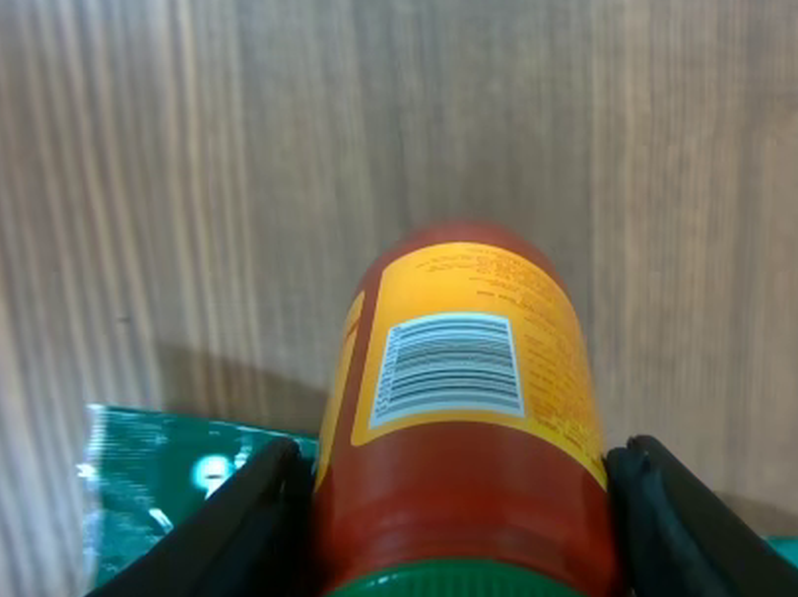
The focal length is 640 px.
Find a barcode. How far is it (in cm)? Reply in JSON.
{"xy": [450, 365], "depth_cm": 8.9}
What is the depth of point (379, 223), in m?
0.234
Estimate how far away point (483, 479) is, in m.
0.073
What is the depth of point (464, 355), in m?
0.091
